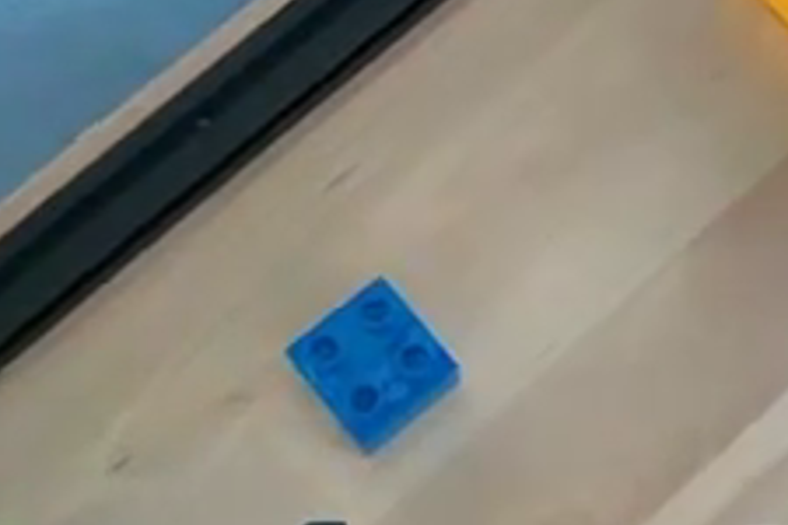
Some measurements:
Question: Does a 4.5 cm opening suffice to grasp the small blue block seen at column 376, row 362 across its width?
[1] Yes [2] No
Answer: [1]

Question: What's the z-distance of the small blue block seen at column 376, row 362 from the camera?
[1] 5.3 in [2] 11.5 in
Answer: [2]

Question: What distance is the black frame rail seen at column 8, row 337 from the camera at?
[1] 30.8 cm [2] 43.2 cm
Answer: [1]

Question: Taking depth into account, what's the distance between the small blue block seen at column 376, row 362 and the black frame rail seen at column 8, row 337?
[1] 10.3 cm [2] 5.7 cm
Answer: [1]

